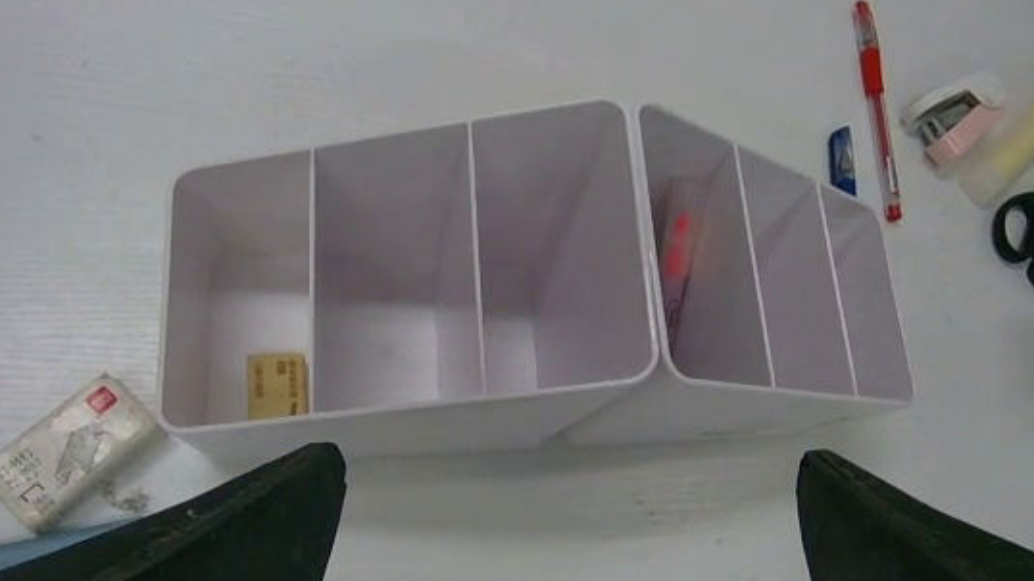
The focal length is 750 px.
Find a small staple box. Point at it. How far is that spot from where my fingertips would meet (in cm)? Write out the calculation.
Where the fingertips would meet: at (566, 461), depth ≈ 14.9 cm
Small staple box: at (64, 451), depth ≈ 27.1 cm
Forward = object depth - fingertip depth = 27.1 - 14.9 = 12.2 cm
Right of the fingertips ≈ -18.8 cm
Down from the fingertips ≈ 1.1 cm
Straight-line distance = √(forward² + right² + down²) = √(12.2² + (-18.8)² + 1.1²) = 22.4 cm
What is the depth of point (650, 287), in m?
0.223
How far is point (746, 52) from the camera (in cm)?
43.6
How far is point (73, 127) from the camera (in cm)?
31.6
